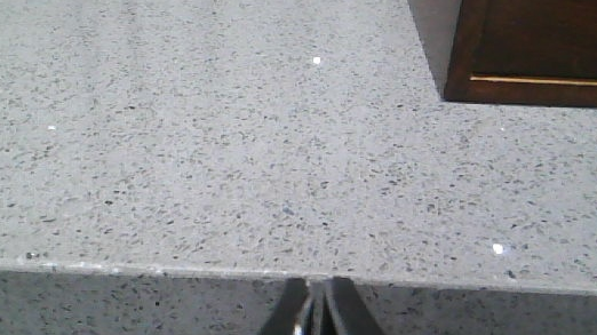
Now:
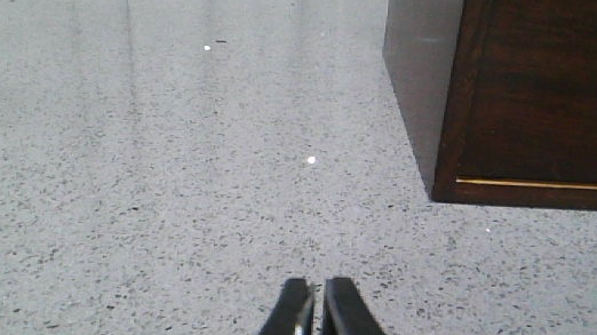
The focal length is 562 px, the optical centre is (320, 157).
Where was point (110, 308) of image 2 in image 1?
[108, 203]
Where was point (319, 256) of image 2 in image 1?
[325, 155]
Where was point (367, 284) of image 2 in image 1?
[375, 181]
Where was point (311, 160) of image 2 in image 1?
[316, 61]
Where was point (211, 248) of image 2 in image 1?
[212, 146]
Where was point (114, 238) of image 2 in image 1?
[111, 136]
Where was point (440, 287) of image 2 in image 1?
[452, 184]
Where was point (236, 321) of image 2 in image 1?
[239, 216]
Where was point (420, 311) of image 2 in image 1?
[430, 207]
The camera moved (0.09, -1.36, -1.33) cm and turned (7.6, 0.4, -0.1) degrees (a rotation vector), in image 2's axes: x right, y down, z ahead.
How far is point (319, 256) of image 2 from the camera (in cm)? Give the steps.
In image 1: (325, 155)
Lens distortion: small
Corrected for the turn = (325, 155) rotated by (-7.6, -0.4, 0.1) degrees = (321, 230)
Shift in y = 230 - 256 = -26 px
Pixels from centre = 230 - 157 = 73 px
Depth = (focal length * move down - pixels from centre * move ahead) / shift = (562 * (-1.36) - 73 * (-1.33)) / (-26) = (-764.32 - (-97.09)) / (-26) = -667.23 / (-26) = 25.7 cm
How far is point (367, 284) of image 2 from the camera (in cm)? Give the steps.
In image 1: (375, 181)
Lens distortion: small
Corrected for the turn = (375, 181) rotated by (-7.6, -0.4, 0.1) degrees = (372, 257)
Shift in y = 257 - 284 = -27 px
Pixels from centre = 257 - 157 = 100 px
Depth = (focal length * move down - pixels from centre * move ahead) / shift = (562 * (-1.36) - 100 * (-1.33)) / (-27) = (-764.32 - (-133)) / (-27) = -631.32 / (-27) = 23.4 cm
